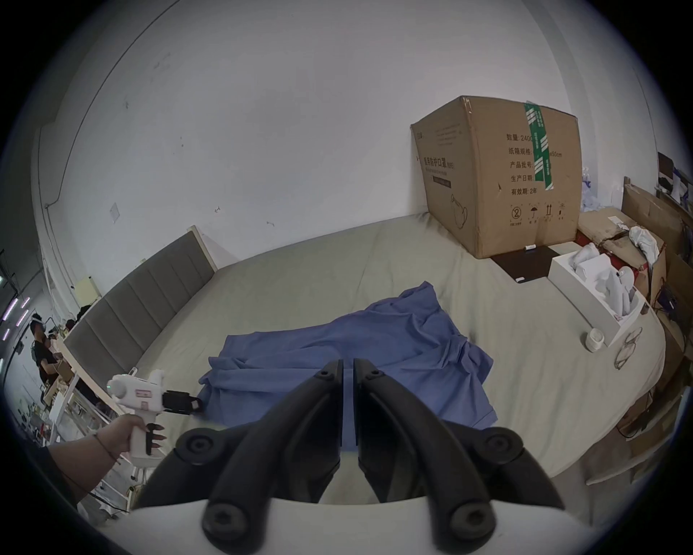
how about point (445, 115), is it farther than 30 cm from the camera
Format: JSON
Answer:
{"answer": true}
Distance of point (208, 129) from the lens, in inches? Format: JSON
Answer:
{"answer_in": 33.4}
